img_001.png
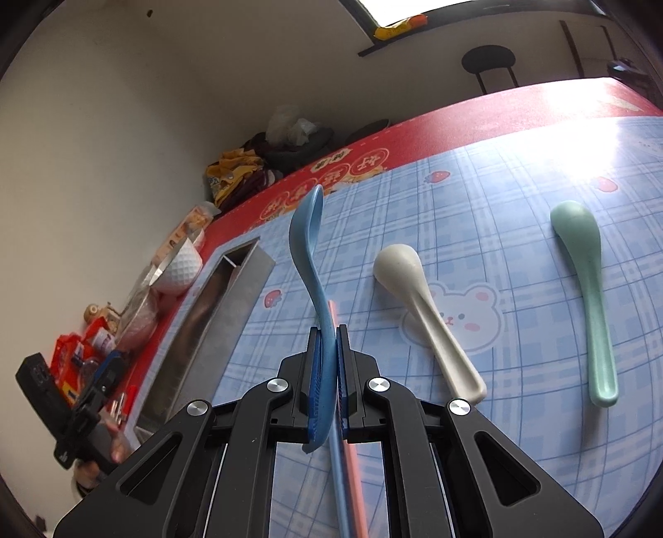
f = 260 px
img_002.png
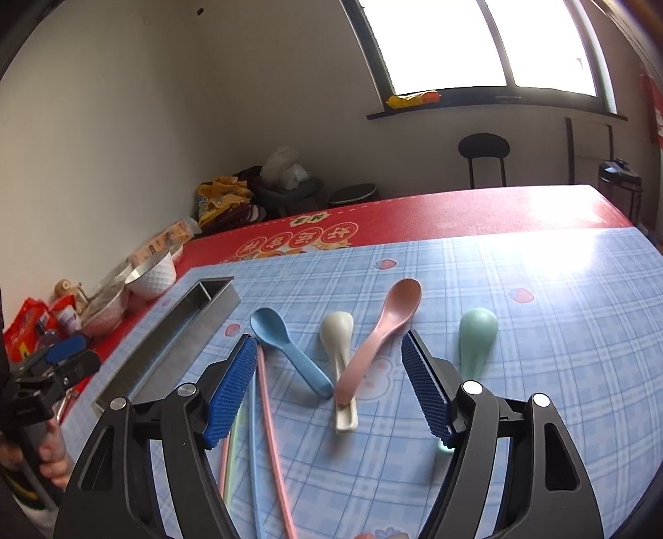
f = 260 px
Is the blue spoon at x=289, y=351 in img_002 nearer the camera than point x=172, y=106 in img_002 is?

Yes.

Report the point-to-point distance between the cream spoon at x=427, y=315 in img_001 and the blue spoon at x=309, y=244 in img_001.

Around 0.082 metres.

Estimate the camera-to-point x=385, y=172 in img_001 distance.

It's about 0.313 metres away.

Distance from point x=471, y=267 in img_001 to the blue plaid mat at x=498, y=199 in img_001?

About 0.075 metres apart.

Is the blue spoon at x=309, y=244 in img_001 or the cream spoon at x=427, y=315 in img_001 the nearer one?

The nearer one is the blue spoon.

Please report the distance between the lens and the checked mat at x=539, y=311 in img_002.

I'd say 0.181 metres.

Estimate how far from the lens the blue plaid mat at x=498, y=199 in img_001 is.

I'd estimate 0.172 metres.

